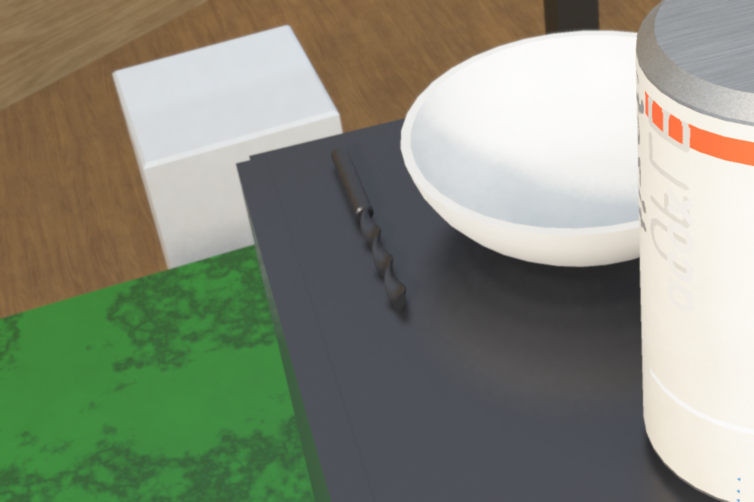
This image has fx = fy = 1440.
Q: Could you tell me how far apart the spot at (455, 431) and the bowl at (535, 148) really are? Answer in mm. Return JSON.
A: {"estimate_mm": 128}
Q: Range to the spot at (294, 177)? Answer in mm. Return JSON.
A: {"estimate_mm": 498}
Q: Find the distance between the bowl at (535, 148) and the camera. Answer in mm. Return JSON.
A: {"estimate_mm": 483}
